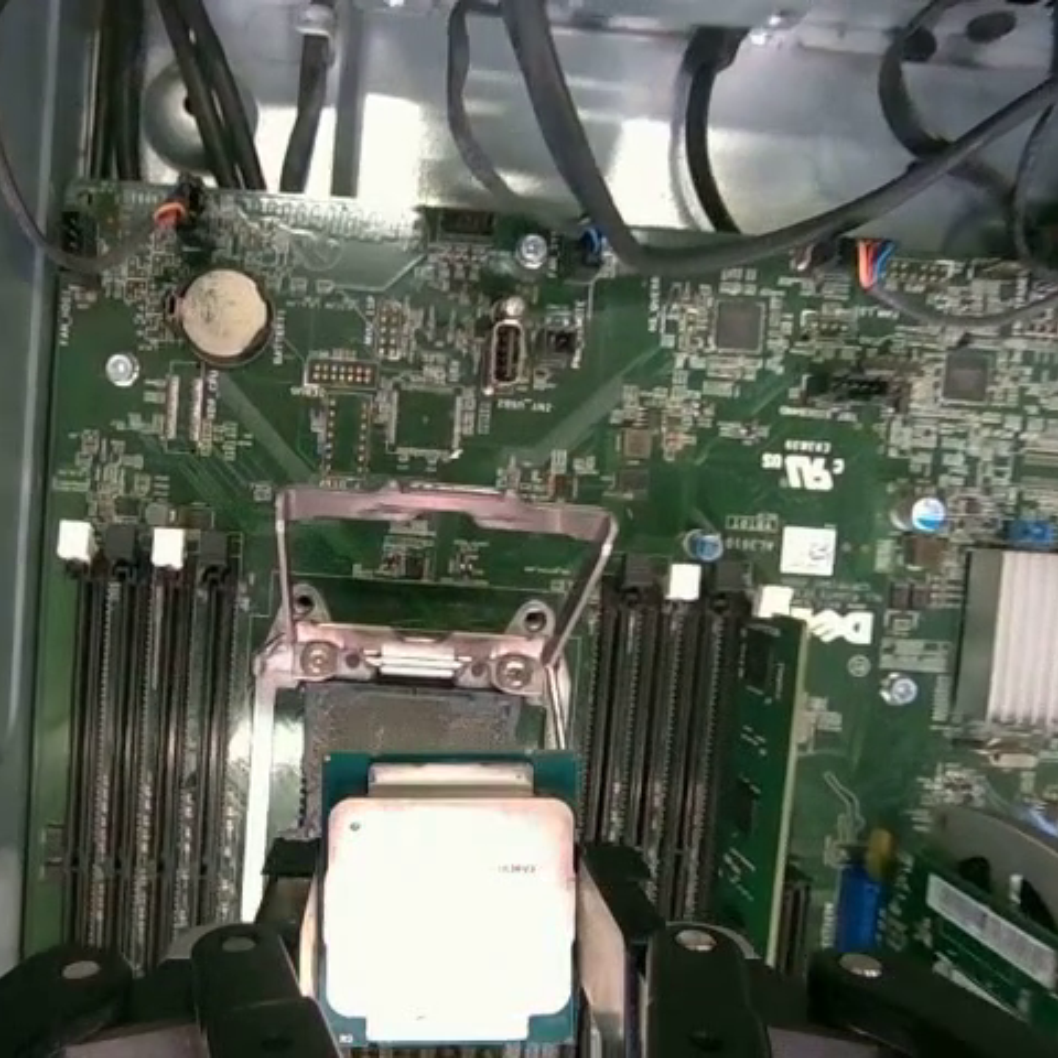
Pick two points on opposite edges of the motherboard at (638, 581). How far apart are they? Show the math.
Real span ≈ 23.2 cm
Edges: (42, 577), (1012, 584)
Apparent span = sqrt((1012 - 42)^2 + (584 - 577)^2) = 970 px
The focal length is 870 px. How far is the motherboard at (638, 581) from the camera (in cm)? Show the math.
Distance = focal length * real span / apparent span = 870 * 23.2 / 970 = 20.8 cm
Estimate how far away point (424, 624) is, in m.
0.212
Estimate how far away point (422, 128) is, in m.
0.220
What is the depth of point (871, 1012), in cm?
9.5
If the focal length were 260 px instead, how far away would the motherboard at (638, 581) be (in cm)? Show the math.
Distance = focal length * real span / apparent span = 260 * 23.2 / 970 = 6.2 cm
